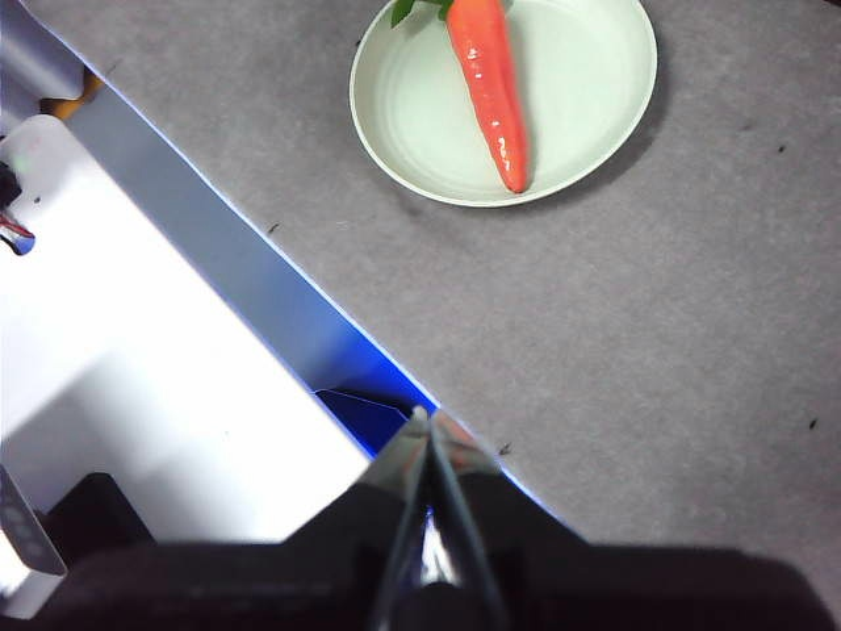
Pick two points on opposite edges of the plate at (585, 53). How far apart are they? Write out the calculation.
Real size ≈ 19.2 cm
Edges: (351, 103), (647, 103)
Apparent size = 647 - 351 = 296 px
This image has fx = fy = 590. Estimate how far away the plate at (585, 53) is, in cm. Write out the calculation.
Distance from the camera = focal length × real size / apparent size = 590 × 19.2 / 296 = 38.3 cm
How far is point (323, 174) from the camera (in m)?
0.41
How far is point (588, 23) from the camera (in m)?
0.40
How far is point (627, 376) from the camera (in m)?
0.34
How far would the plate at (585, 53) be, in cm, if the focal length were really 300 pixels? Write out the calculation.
Distance from the camera = focal length × real size / apparent size = 300 × 19.2 / 296 = 19.5 cm
